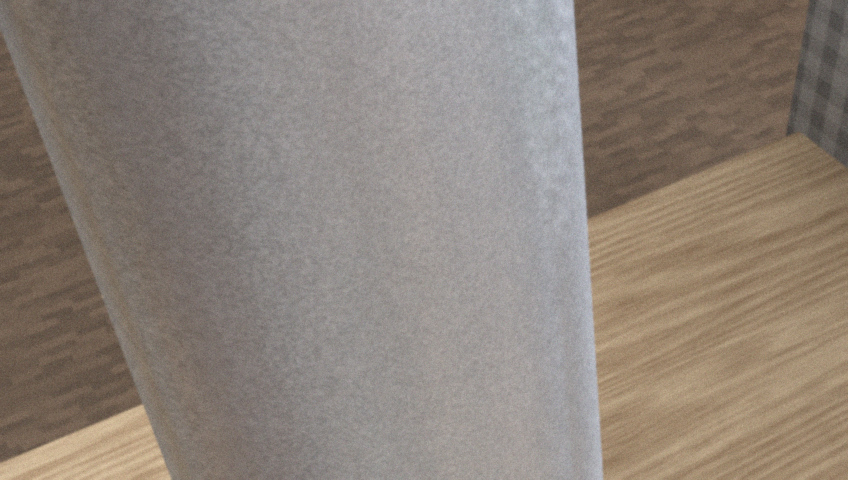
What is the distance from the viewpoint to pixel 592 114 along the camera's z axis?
8.250ft

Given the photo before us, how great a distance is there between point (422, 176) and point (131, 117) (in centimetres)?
3.9

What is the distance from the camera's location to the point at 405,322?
0.220 meters

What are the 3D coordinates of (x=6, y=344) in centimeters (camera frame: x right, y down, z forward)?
(-58.4, 14.6, 213.5)

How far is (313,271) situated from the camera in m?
0.209

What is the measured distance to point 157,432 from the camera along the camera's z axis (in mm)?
270

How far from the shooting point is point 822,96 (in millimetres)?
1022

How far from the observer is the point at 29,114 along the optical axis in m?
2.541

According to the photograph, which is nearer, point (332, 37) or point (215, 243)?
point (332, 37)

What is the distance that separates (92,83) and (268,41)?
2.7cm

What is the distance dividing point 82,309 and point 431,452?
2006 millimetres

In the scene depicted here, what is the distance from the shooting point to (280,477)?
243 millimetres

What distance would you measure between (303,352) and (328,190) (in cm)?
3.2

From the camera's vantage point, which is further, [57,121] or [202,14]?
[57,121]

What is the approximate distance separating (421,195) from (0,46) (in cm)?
261.9

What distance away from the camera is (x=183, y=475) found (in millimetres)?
267

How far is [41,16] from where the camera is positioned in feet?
0.629

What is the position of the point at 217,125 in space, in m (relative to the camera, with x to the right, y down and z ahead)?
(-0.026, -0.014, 0.193)

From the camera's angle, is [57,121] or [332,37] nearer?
[332,37]

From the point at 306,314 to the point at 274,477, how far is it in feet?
0.130

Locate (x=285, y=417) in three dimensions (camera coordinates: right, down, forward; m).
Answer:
(-0.021, 0.027, 0.232)
